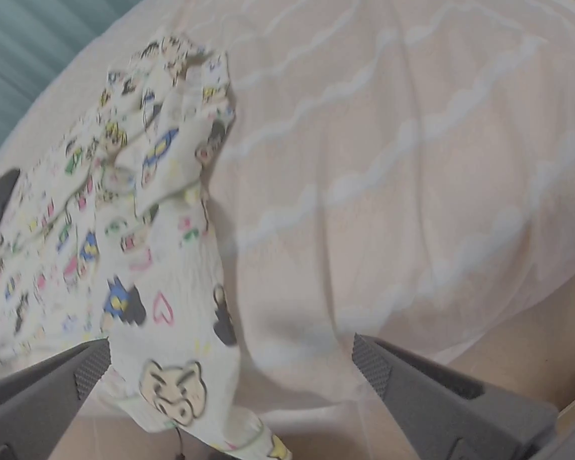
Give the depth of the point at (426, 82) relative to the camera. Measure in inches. The depth is 6.4 in.
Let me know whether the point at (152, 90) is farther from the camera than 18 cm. Yes
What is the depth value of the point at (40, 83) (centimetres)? Close to 102.4 cm.
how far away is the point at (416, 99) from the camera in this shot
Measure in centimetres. Estimated at 16.3 cm.
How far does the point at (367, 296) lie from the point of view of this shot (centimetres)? The camera is 14.3 cm from the point at (367, 296).
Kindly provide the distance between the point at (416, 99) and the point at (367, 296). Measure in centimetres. roughly 13.3 cm
